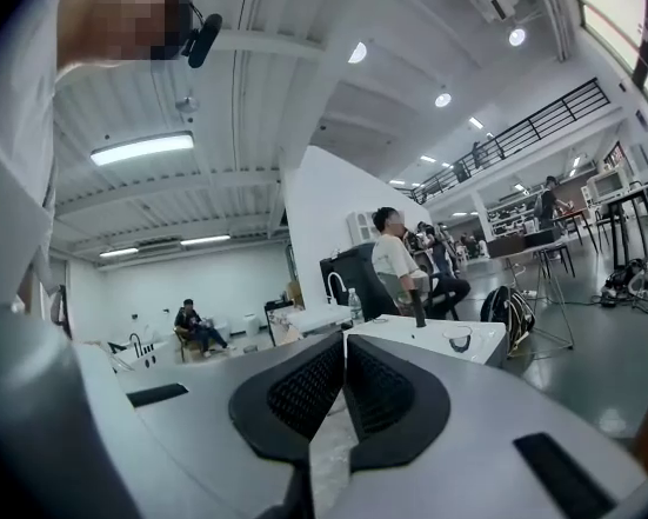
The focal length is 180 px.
Say which is nearer to the lens: the seated person at <398, 255> or pixel <448, 258>. Answer in a sentence.
Between the seated person at <398, 255> and pixel <448, 258>, the one that comes first in depth is the seated person at <398, 255>.
Which is further off, pixel <495, 171> or pixel <244, 100>? Answer in a sentence.
Of pixel <495, 171> and pixel <244, 100>, the more remote from the camera is pixel <495, 171>.
From the camera's point of view, is pixel <427, 159> more than 10 m away?
no
